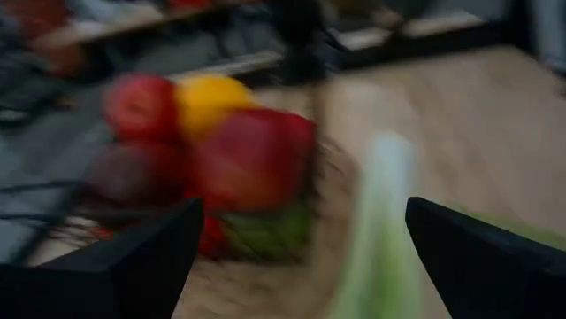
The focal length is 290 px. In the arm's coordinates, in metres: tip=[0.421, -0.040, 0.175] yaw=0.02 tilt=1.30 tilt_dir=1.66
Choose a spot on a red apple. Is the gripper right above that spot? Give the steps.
Red apple: at (140, 109)
Going straight down, the gripper lands: below the picture
Gap right in the picture ≈ -0.160 m
Gap up in the picture ≈ 0.181 m
Picture right, in the arm's axes = (cos(yaw), sin(yaw)) = (cos(0.02), sin(0.02)) = (1.000, 0.020)
Picture up, in the arm's axes = (-sin(yaw), cos(yaw)) = (-0.020, 1.000)
Move = gap right × picture right + gap up × picture up = -0.160 × (1.000, 0.020) + 0.181 × (-0.020, 1.000) = (-0.164, 0.178) m
New position = tip + move = (0.421, -0.040) + (-0.164, 0.178) = (0.257, 0.138) m
Distance to move = √((-0.164)² + 0.178²) = 0.242 m
Lined up (within 0.02 m)? 0.242 ≥ 0.02, so no
